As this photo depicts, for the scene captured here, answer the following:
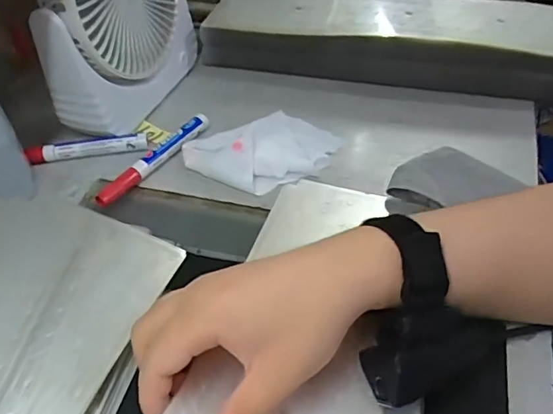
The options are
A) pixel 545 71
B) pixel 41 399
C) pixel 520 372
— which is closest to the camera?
pixel 41 399

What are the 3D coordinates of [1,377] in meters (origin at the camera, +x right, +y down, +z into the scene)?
(-0.153, 0.095, 0.283)

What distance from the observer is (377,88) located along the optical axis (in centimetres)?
56.4

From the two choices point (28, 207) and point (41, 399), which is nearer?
point (41, 399)

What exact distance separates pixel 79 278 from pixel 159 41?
0.295 m

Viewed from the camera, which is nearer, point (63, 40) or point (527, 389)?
point (527, 389)

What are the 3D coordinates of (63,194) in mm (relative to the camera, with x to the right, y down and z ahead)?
(-199, -11, 473)

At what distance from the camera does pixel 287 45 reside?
0.568 meters

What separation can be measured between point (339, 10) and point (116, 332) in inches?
16.80

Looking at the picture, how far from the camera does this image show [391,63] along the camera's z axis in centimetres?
54.7

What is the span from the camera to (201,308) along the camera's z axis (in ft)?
0.857

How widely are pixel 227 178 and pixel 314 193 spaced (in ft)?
0.282

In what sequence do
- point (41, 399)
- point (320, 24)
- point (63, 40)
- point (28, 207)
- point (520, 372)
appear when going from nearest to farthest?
point (41, 399), point (520, 372), point (28, 207), point (63, 40), point (320, 24)

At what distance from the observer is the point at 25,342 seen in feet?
0.986

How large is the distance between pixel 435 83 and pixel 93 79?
34.9 centimetres

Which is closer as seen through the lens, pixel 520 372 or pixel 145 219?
pixel 520 372

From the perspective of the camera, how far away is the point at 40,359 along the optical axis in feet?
0.976

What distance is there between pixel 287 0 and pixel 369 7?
99mm

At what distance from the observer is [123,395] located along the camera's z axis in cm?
31.2

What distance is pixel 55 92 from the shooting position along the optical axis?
47.4 cm

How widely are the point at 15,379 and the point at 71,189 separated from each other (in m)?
0.227

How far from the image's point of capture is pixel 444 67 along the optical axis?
0.528m

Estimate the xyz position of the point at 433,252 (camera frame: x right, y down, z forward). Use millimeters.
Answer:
(85, 25, 276)
